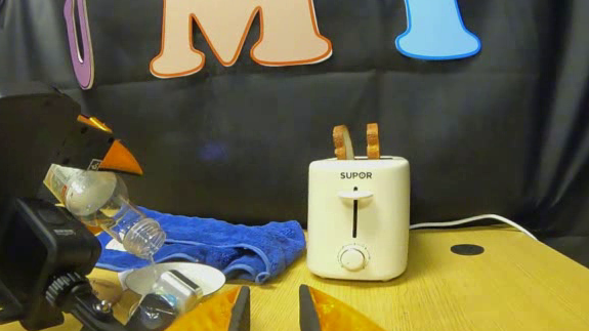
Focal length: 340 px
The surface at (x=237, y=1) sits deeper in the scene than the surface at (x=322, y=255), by 17.0 cm.
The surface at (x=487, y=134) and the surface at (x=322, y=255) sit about 39.6 cm from each other.
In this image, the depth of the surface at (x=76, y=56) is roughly 66.0 cm.
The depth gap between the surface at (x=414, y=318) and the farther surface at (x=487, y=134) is 24.1 cm.
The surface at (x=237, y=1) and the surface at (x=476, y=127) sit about 54.1 cm from each other.
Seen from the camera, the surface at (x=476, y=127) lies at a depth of 52.8 cm.
